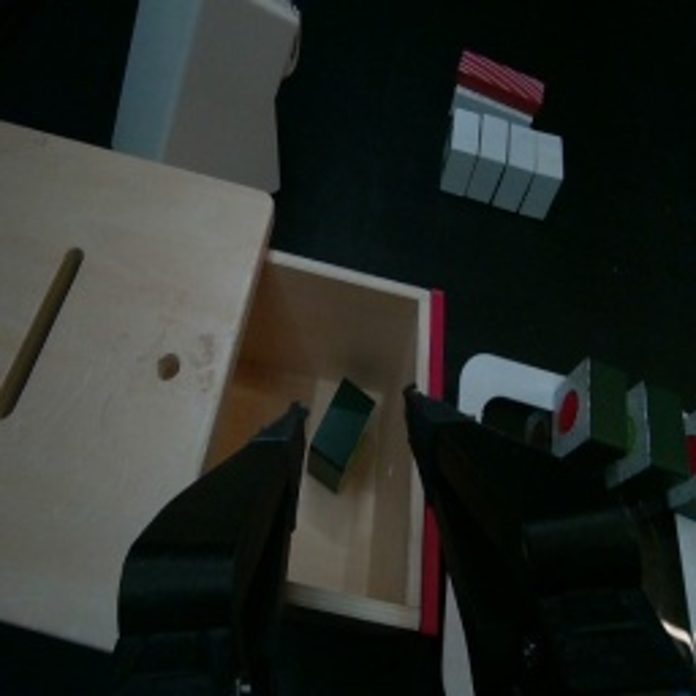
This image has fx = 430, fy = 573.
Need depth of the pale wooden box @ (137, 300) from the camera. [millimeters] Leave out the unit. 167
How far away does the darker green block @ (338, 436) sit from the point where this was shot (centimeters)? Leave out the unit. 22.3
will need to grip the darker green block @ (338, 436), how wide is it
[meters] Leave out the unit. 0.022
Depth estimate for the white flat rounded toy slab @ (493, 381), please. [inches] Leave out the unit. 10.1
